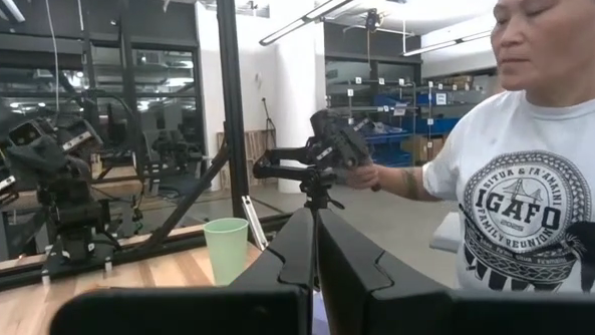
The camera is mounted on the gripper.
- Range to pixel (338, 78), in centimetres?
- 512.9 centimetres.
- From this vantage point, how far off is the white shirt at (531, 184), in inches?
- 20.1 inches.
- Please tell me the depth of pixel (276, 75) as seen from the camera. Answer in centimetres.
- 456.3 centimetres.
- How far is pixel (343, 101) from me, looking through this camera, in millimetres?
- 5173 millimetres.
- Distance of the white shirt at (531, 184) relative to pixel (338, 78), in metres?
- 4.841 metres.
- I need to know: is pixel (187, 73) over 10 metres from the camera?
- Nope.
